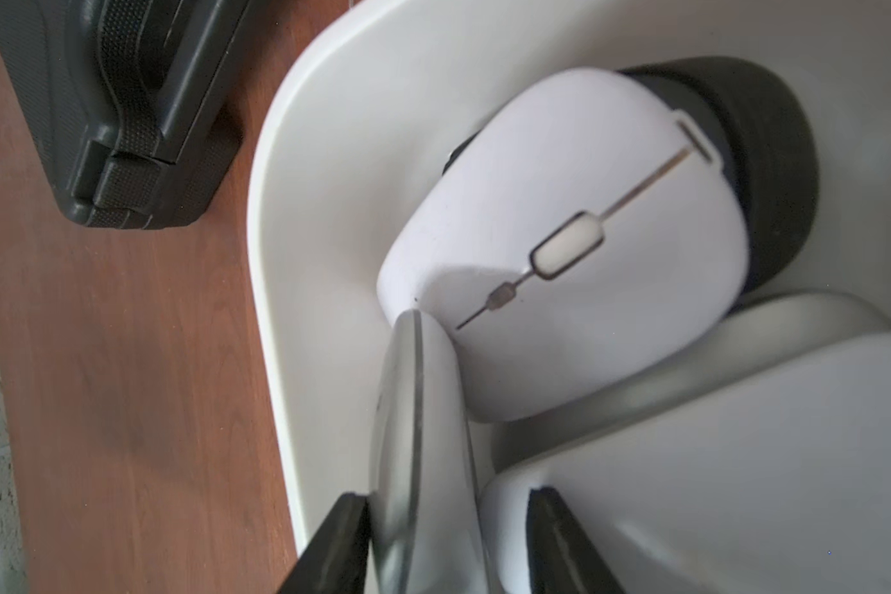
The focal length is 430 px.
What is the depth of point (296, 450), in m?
0.124
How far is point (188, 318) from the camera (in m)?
0.269
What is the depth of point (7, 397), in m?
0.502
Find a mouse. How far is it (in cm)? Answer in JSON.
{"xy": [568, 252], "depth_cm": 8.6}
